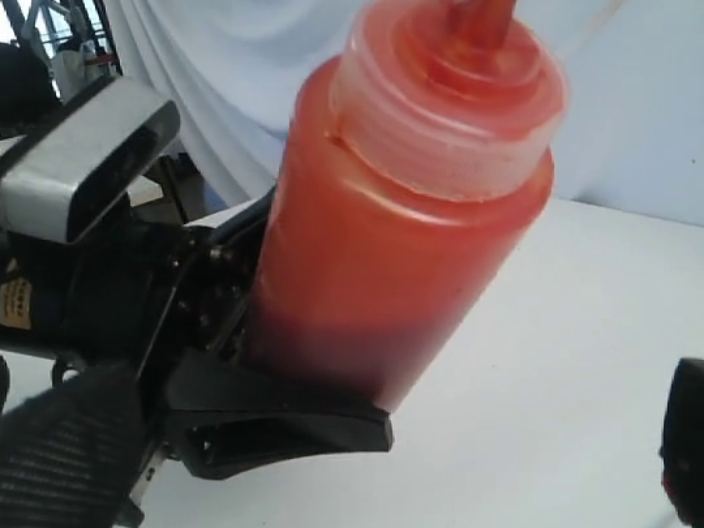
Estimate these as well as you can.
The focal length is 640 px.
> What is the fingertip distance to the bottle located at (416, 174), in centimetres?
I estimate 5.0 cm.
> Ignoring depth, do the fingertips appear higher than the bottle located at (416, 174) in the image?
No.
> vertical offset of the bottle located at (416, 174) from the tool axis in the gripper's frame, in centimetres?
Move the gripper 4.5 cm up.
